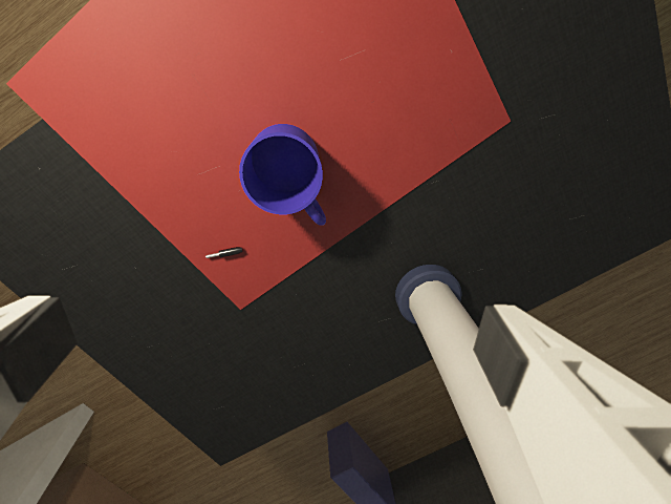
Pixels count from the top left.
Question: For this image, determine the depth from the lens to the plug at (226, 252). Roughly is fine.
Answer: The camera is separated from the plug at (226, 252) by 47 cm.

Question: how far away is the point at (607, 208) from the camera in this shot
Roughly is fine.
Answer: The range from the camera to the point at (607, 208) is 50 cm.

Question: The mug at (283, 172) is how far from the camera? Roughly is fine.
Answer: The range from the camera to the mug at (283, 172) is 43 cm.

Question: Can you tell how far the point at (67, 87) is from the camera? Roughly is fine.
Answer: The point at (67, 87) appears at a camera distance of 38 cm.

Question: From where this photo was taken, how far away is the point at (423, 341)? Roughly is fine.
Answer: The depth of the point at (423, 341) is 57 cm.

